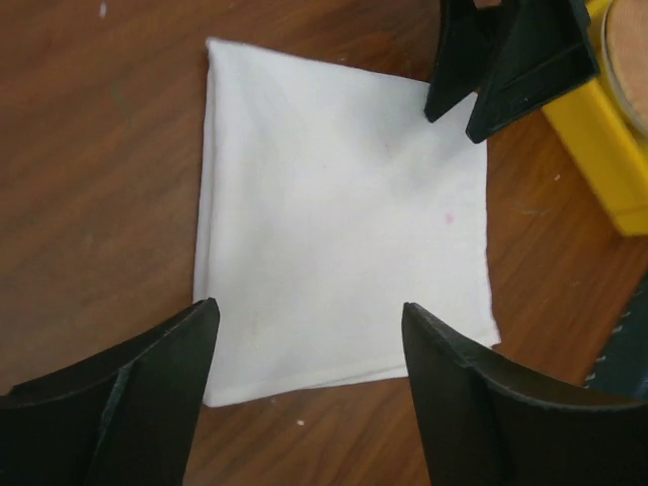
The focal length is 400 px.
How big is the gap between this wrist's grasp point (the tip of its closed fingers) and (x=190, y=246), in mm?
149

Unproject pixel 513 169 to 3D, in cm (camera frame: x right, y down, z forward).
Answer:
(17.9, -7.5, 38.3)

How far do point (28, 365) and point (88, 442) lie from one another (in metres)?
0.21

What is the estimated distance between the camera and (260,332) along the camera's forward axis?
27.1 centimetres

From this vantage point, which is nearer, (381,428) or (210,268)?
(210,268)

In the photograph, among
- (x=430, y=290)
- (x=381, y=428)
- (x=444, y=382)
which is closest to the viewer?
(x=444, y=382)

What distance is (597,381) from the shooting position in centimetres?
37.9

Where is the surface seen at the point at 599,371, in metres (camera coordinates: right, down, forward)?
(0.264, 0.122, 0.382)

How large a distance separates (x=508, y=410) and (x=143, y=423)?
0.08m

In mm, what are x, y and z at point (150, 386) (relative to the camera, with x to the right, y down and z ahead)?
(-42, 33, 92)

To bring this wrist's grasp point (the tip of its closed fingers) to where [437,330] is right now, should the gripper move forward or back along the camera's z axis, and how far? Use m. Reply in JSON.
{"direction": "back", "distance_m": 0.036}

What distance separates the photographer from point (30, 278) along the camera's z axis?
23.3 centimetres

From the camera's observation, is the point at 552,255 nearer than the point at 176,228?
No

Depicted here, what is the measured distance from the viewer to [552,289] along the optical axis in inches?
14.88

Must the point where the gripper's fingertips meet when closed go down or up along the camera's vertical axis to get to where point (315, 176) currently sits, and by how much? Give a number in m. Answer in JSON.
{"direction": "up", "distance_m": 0.078}

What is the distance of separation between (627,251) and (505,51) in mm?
311

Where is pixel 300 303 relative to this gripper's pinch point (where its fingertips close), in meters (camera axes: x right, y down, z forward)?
(-0.014, 0.016, 0.136)

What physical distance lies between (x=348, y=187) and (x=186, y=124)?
0.13 metres

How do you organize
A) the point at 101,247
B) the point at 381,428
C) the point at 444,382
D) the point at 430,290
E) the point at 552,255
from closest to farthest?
the point at 444,382 → the point at 101,247 → the point at 381,428 → the point at 430,290 → the point at 552,255

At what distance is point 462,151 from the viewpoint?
1.174 ft

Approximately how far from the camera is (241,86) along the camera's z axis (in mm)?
296

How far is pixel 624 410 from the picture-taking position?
0.135 feet

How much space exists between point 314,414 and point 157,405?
20.3 cm

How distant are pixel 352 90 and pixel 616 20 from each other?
30.3 centimetres

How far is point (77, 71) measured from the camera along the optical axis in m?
0.26

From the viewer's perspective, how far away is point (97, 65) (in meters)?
0.26

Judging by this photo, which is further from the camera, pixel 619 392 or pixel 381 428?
pixel 619 392
